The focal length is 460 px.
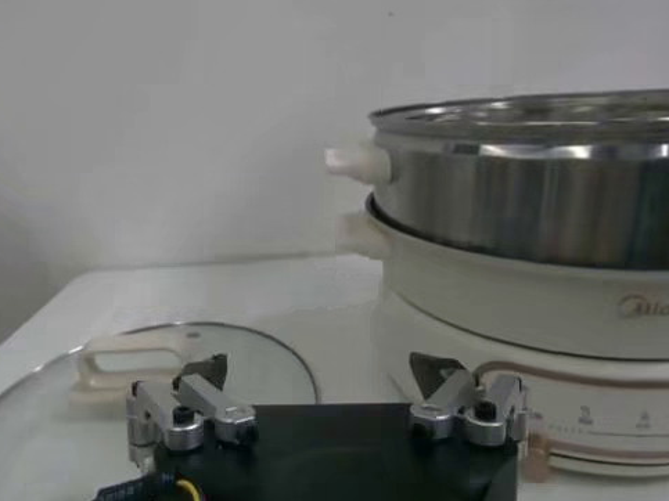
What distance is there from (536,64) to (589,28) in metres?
0.073

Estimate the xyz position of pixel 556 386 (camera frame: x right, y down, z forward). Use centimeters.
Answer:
(12.9, 8.0, 27.6)

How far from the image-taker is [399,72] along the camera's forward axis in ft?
1.984

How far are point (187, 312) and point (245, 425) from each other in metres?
0.399

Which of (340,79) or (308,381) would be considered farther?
(340,79)

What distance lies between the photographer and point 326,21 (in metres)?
0.574

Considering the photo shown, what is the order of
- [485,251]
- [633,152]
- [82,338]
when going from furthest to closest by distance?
[82,338]
[485,251]
[633,152]

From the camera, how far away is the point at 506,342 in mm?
287

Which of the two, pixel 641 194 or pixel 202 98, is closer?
pixel 641 194

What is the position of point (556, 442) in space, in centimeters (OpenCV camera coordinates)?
(13.4, 11.7, 28.6)

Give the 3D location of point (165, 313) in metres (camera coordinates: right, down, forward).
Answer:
(-0.202, 0.075, 0.527)

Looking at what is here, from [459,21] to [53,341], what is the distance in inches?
24.33

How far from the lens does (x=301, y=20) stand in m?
0.571

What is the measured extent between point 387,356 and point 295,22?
429 millimetres

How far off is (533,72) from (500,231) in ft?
1.501

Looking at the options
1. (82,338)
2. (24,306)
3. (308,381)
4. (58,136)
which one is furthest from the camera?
(24,306)

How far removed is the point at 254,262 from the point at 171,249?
0.415ft

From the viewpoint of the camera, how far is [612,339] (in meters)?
0.260

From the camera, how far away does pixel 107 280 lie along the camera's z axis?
0.629 m

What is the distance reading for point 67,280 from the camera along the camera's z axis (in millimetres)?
665

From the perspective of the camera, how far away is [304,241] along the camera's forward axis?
67.9 cm

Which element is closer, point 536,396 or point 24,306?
point 536,396

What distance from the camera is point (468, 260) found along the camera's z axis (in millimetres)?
274
